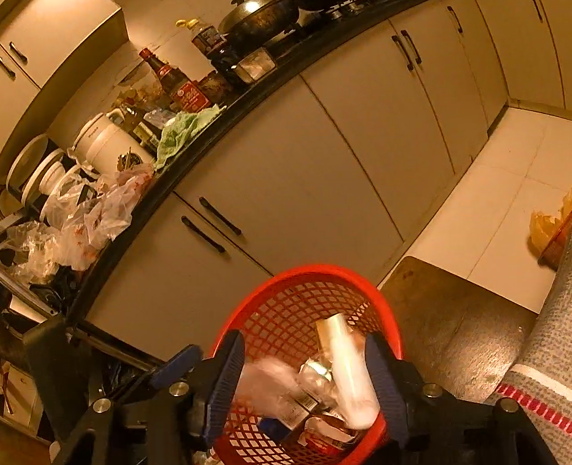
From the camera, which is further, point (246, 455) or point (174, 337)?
point (174, 337)

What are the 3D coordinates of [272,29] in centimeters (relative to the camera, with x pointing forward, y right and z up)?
(71.5, -5.5, 66.8)

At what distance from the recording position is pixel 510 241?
0.716 m

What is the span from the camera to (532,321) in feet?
0.723

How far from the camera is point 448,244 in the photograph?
34.85 inches

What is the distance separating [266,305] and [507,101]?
167.0 centimetres

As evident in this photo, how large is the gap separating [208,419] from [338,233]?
74.5 centimetres

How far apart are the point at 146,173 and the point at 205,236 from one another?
0.659 ft

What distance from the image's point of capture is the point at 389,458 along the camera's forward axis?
222 millimetres

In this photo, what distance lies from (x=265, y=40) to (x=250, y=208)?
584 millimetres

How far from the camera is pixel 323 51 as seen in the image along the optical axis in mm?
575

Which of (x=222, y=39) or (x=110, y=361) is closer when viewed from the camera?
(x=222, y=39)

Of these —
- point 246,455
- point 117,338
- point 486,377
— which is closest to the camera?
point 246,455

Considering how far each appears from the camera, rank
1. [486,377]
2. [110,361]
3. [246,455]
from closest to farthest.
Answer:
[246,455] → [486,377] → [110,361]

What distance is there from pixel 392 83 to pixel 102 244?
873 millimetres

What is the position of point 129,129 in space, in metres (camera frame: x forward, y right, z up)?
(0.682, -0.469, 0.320)

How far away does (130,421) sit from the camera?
0.193 ft

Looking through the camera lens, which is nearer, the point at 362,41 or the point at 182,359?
the point at 182,359

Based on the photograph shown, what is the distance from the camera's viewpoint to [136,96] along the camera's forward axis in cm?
67.5

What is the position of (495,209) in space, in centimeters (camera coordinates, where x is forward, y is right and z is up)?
(82.2, 79.4, 11.3)

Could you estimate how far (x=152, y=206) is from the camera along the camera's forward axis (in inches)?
20.82

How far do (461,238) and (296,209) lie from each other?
25.28 inches

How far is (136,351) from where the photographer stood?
2.069 feet
